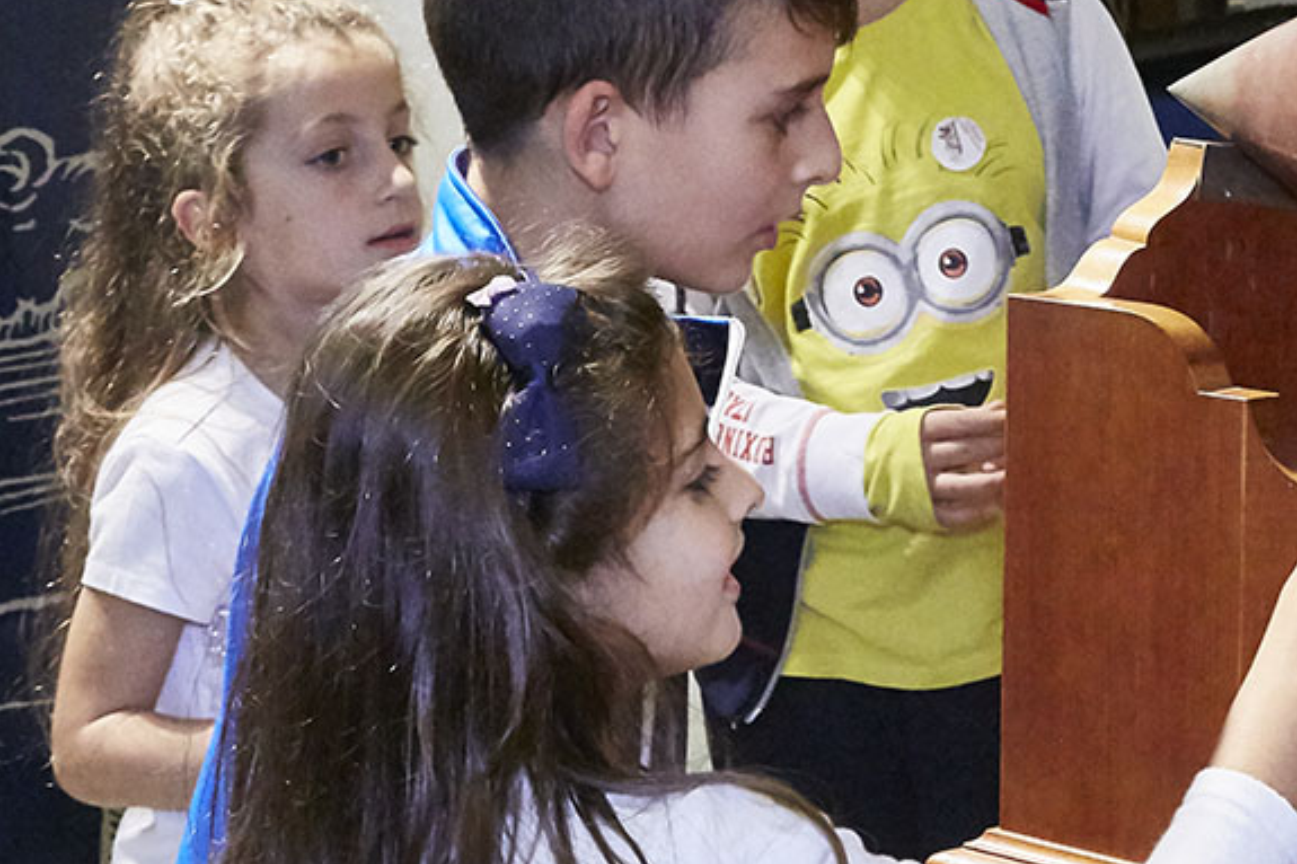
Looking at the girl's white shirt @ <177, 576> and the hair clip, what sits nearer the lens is the hair clip.
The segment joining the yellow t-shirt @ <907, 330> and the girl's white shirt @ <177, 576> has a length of 0.5 m.
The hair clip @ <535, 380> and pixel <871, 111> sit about 0.9 m from each other.
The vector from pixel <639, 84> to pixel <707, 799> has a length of 0.4 m.
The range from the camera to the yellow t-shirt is 2.4 m.
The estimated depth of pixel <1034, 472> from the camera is 1.7 m.
